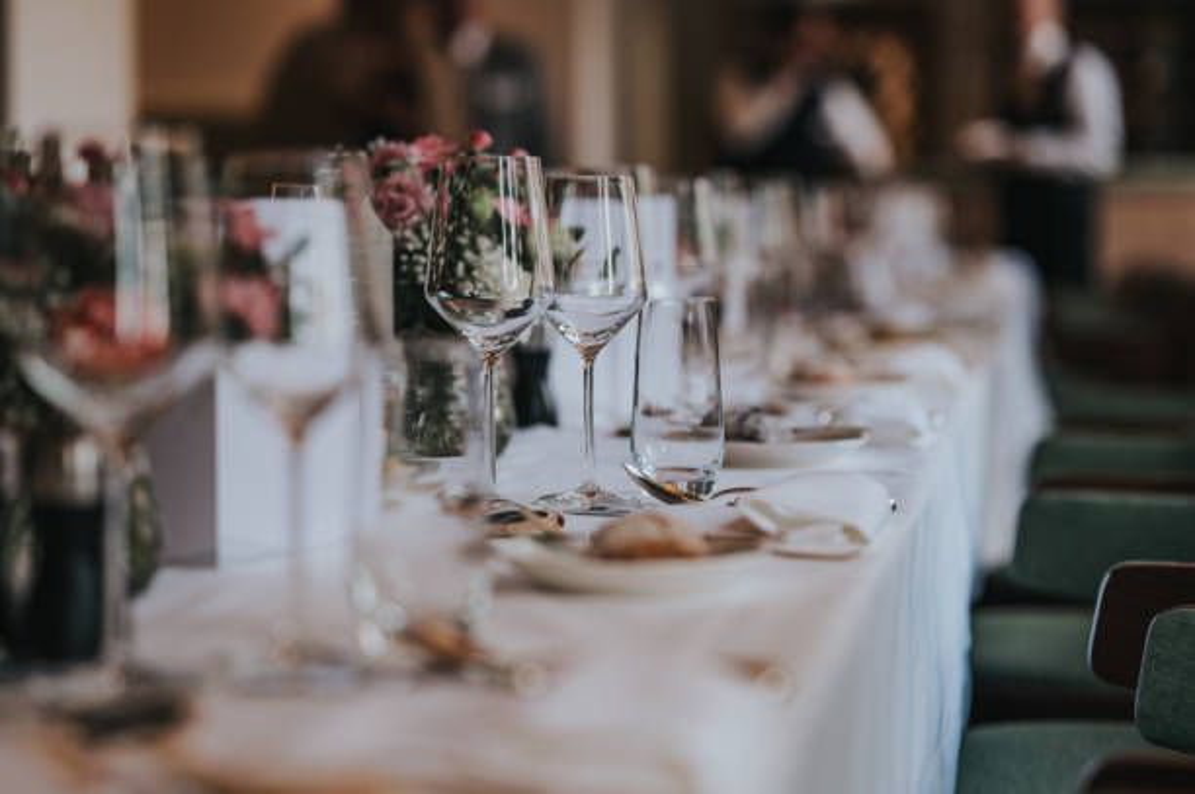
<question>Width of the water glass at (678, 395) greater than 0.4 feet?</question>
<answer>Nope</answer>
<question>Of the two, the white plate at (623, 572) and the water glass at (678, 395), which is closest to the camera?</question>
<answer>The white plate</answer>
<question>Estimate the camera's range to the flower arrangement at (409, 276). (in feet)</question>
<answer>4.9 feet</answer>
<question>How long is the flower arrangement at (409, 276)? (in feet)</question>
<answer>0.7 feet</answer>
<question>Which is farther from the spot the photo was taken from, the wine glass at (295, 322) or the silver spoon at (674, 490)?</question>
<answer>The silver spoon</answer>
